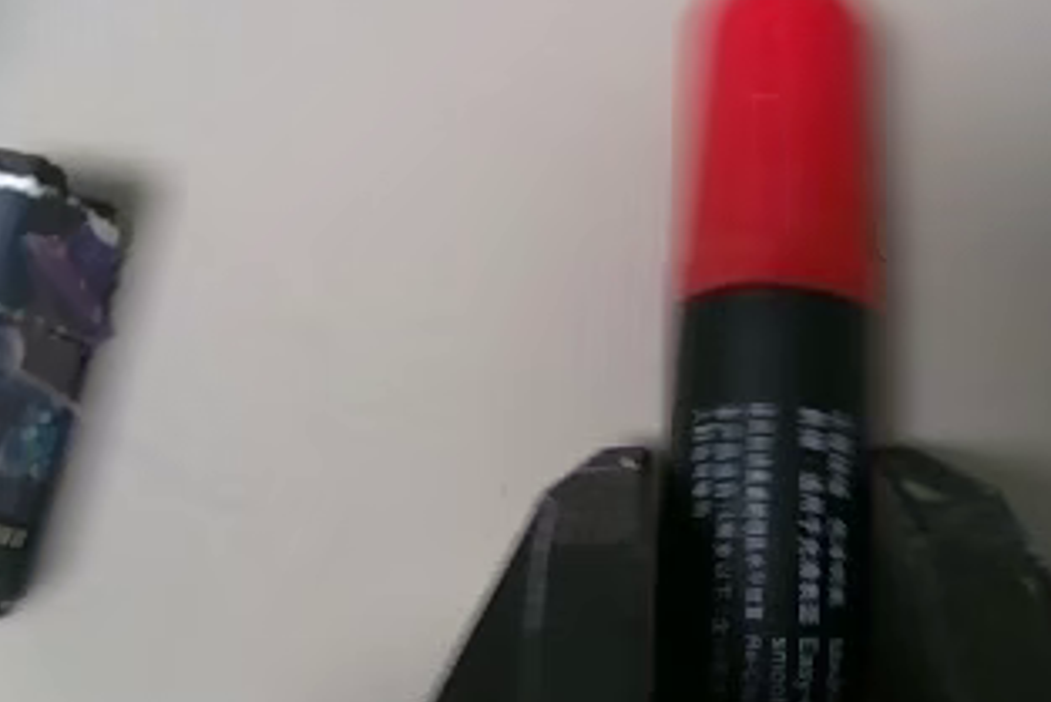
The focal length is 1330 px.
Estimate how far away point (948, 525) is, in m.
0.102
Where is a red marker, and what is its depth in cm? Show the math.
Position in the image: (773, 156)
Opposite edges: (673, 472), (864, 481)
Size in pixels = √((864 - 673)² + (481 - 472)²) = 191 px
Real size ≈ 1.6 cm
Depth = focal length · real size / size in pixels = 1330 · 1.6 / 191 = 11.1 cm
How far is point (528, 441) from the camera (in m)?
0.125
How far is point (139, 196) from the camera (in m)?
0.134
